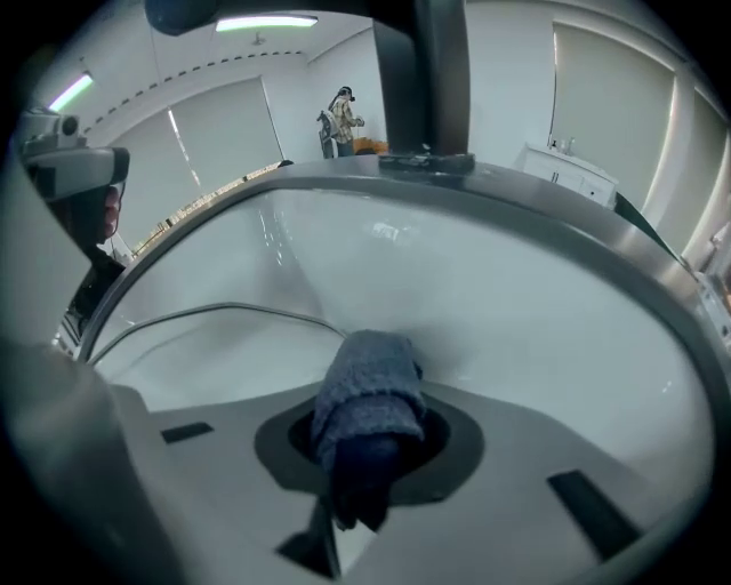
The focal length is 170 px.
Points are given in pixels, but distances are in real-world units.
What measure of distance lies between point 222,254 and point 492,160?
9.188 feet

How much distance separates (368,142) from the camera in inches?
95.45

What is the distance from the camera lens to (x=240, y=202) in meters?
0.188

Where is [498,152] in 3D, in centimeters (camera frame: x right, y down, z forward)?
(158.6, -174.4, 150.6)

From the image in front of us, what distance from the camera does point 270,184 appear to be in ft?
0.588

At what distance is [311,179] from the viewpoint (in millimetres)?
137

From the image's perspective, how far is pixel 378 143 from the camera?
7.691 ft

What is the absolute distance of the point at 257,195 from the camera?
0.192 m

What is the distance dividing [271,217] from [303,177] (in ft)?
0.310

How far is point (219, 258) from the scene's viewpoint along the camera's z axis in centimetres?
19.5

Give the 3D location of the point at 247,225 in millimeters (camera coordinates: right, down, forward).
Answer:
(-176, -93, 203)

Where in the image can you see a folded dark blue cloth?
(368, 407)

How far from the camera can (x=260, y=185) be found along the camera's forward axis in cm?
18.3
